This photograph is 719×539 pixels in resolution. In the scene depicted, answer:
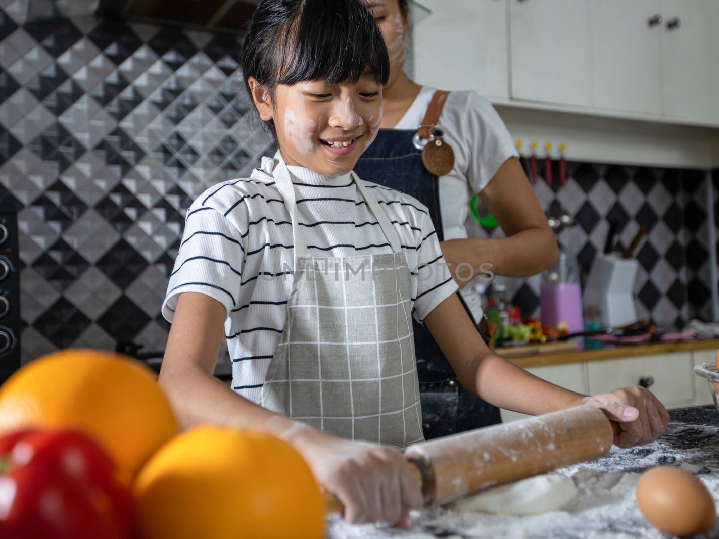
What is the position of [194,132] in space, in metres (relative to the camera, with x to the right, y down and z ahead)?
(-0.51, -0.42, 2.08)

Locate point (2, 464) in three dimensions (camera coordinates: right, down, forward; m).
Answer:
(-0.16, 0.09, 0.31)

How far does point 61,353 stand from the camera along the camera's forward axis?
40 cm

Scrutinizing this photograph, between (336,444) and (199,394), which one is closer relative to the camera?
(336,444)

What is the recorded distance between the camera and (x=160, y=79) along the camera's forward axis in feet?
6.67

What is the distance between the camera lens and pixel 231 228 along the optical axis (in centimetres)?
80

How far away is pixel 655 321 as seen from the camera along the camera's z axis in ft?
9.42

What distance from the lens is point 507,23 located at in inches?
87.1

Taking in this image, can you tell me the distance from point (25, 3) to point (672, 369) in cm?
227

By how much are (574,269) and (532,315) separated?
0.80 ft

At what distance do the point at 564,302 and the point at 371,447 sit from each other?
2103 mm

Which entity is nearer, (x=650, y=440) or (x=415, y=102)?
(x=650, y=440)

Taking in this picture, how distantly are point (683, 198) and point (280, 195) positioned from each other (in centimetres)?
264

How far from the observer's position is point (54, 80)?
1.92 meters

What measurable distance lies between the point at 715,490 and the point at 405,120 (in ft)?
3.05

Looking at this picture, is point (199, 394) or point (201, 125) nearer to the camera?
point (199, 394)

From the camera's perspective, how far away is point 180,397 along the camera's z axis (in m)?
0.62

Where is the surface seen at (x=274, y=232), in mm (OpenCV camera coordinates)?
(-109, -48, 860)

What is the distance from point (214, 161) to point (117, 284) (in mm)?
476

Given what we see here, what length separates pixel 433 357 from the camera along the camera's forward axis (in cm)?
125

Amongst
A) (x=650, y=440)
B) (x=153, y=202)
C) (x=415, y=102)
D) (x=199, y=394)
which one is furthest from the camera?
(x=153, y=202)

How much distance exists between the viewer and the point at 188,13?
1.93m

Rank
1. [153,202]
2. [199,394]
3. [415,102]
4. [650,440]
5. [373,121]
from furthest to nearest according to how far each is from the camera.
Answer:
[153,202]
[415,102]
[373,121]
[650,440]
[199,394]
